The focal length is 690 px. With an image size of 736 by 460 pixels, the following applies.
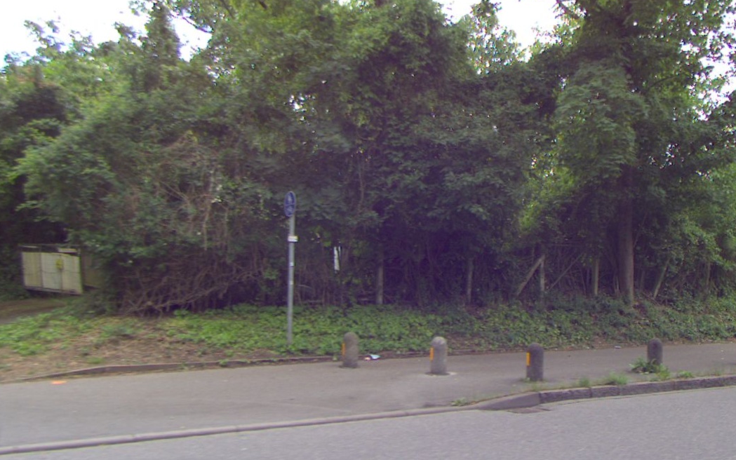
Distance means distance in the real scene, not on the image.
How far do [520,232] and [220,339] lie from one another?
7.74m

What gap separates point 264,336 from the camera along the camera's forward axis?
12167mm

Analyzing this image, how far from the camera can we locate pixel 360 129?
1410 cm

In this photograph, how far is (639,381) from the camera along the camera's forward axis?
9804mm

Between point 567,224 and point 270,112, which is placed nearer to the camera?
point 270,112

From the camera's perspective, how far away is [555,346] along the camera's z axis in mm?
13384

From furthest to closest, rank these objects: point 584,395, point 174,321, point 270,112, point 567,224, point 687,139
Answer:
point 567,224
point 687,139
point 270,112
point 174,321
point 584,395

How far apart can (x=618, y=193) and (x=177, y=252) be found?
10.6m

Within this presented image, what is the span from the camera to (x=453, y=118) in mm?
13481

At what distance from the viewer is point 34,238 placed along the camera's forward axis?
1709 cm

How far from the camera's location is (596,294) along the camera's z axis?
54.3ft

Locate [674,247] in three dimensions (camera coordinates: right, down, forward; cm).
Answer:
(837, 44, 1815)

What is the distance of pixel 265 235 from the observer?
13.1 metres

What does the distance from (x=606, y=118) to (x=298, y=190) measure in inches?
222

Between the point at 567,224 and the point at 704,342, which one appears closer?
the point at 704,342

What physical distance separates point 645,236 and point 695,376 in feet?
25.1

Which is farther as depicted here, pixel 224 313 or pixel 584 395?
pixel 224 313

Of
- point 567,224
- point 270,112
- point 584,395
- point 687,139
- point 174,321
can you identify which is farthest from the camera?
point 567,224

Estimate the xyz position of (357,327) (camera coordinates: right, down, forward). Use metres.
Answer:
(-0.18, 1.77, 13.00)

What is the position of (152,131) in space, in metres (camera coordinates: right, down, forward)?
(-4.01, -1.76, 13.59)

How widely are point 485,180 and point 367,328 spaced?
428cm

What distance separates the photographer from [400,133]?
13.7m

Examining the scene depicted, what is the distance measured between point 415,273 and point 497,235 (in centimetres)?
204
